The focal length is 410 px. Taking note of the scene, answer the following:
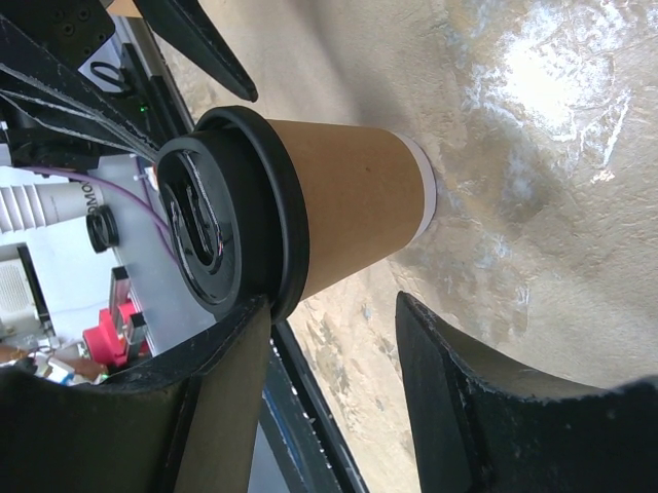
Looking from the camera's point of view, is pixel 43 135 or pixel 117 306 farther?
pixel 117 306

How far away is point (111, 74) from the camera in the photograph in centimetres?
52.8

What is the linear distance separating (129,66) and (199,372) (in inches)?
20.13

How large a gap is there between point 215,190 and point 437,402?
0.10m

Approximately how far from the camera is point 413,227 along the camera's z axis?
0.19 meters

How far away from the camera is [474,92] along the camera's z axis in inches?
6.72

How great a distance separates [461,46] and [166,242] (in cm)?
49.2

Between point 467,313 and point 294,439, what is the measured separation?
0.27 meters

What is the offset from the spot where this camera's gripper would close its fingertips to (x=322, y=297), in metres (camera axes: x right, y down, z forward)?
(-0.010, 0.016, 0.155)

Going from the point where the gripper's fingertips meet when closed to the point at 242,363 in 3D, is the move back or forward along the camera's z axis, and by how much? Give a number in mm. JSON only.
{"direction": "back", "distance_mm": 49}

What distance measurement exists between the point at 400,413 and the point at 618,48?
225mm

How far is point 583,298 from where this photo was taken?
0.516ft

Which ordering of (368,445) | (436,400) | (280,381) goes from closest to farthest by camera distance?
(436,400) → (368,445) → (280,381)

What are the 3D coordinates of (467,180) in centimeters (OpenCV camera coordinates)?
(5.9, -3.3, 18.4)

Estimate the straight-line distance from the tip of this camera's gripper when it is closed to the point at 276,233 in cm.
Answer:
3.3

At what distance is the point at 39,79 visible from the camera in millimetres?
147

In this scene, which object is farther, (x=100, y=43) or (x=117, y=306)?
(x=117, y=306)

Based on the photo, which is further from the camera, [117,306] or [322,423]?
[117,306]

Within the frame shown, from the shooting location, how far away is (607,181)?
14.1cm

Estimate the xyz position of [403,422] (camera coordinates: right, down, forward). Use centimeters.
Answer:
(4.4, 11.3, 26.7)

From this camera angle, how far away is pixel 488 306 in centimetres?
19.3

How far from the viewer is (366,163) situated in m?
0.17

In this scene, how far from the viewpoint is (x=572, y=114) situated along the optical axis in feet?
0.47

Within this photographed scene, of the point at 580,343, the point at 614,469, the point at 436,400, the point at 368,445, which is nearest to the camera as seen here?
the point at 614,469

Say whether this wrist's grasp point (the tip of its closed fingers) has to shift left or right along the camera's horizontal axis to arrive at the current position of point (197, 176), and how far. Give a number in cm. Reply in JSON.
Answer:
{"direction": "left", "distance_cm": 4.8}

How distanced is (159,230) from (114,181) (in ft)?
0.64

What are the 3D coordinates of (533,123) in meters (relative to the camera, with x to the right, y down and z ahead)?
(0.076, -0.050, 0.155)
